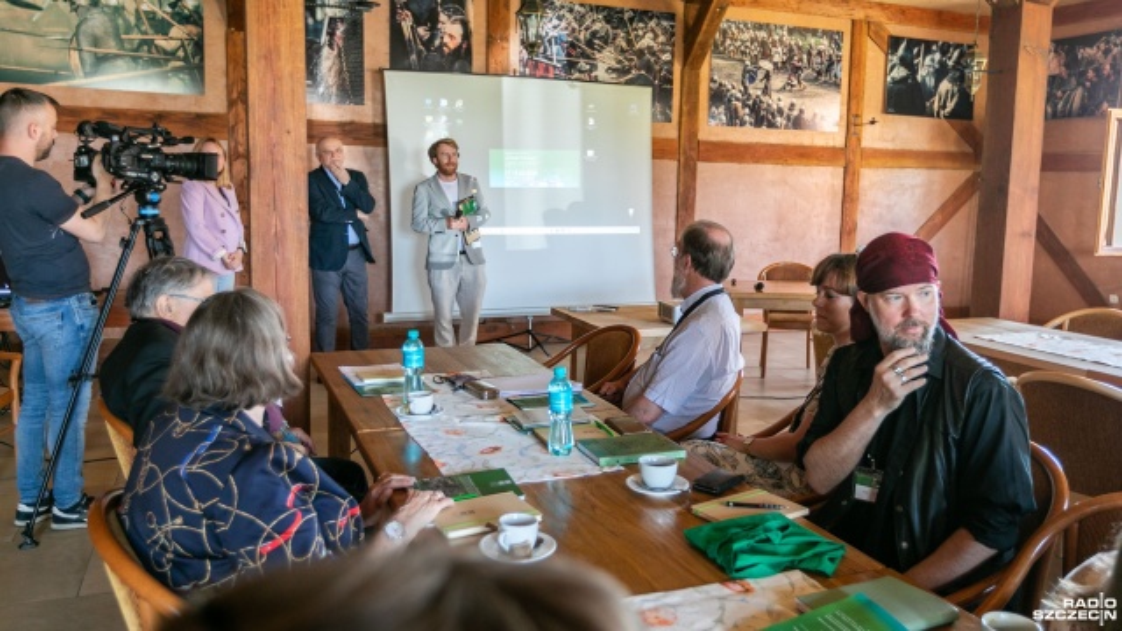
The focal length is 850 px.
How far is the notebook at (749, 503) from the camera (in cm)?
170.8
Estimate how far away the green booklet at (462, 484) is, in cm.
182.5
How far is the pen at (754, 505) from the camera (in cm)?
172.7
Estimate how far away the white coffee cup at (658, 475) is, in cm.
182.7
